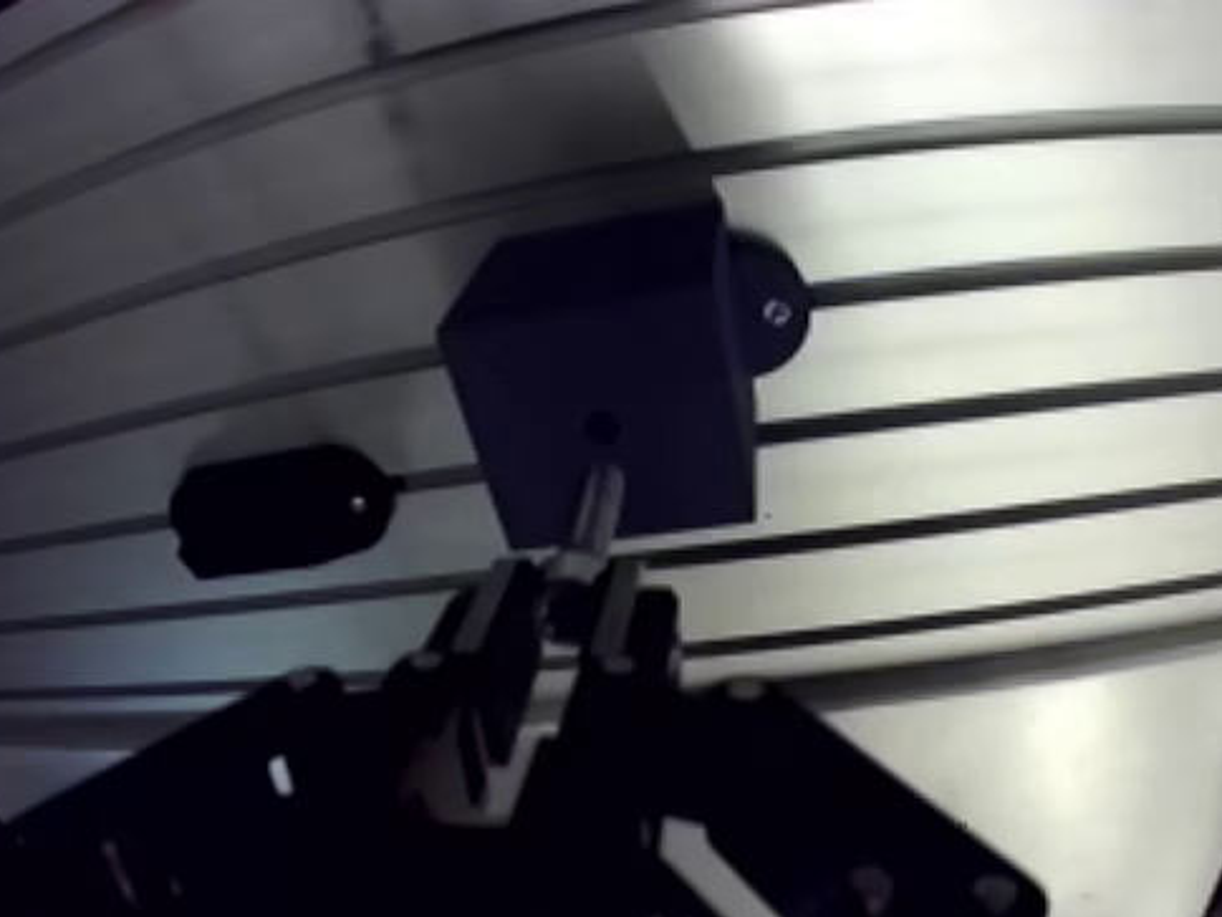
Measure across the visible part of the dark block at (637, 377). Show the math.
Physical span ≈ 7.5 cm
Endpoints: (464, 408), (738, 360)
Apparent span = sqrt((738 - 464)^2 + (408 - 360)^2) = 278 px
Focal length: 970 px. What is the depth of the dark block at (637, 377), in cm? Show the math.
Depth = focal length * physical span / apparent span = 970 * 7.5 / 278 = 26.2 cm
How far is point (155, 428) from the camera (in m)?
0.339
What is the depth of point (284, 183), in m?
0.284
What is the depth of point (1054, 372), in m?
0.326
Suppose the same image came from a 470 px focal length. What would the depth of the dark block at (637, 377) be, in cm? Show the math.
Depth = focal length * physical span / apparent span = 470 * 7.5 / 278 = 12.7 cm
